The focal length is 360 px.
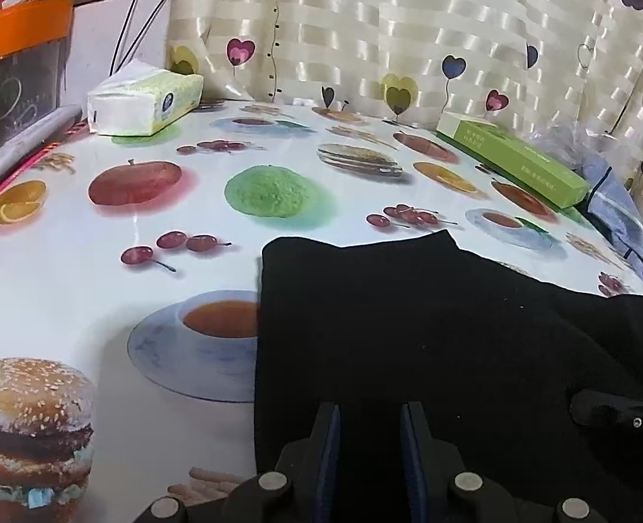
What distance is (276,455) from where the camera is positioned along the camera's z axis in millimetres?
112

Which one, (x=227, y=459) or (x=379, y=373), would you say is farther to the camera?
(x=379, y=373)

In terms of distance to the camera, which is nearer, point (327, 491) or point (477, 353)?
point (327, 491)

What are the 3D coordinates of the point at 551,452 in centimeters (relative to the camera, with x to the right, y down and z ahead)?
(10.1, 8.2, 11.7)

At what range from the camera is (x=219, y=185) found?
0.910 ft

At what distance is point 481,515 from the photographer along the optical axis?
54 millimetres

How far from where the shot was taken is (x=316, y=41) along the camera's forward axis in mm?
474

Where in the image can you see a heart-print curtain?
(460, 7)

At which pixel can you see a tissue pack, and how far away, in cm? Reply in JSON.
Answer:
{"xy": [144, 100], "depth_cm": 32.5}

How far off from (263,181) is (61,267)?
17.3 cm

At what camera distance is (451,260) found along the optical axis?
0.219m

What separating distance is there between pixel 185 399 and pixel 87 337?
0.064m

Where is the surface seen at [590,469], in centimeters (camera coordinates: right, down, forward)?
(12.3, 9.2, 10.9)

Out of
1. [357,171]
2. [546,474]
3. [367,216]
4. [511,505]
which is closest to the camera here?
[511,505]

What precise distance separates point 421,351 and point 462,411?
3.4 cm

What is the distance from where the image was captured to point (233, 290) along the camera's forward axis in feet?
0.617

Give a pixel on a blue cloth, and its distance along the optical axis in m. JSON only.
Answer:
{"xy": [629, 222], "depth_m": 0.461}

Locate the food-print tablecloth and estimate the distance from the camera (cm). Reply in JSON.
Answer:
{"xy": [83, 246], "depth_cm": 19.7}

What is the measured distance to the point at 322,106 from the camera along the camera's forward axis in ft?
1.806

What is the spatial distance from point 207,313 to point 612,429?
214mm

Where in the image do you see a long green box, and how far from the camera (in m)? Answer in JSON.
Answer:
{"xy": [513, 158], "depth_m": 0.452}

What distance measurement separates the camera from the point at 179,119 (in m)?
0.407
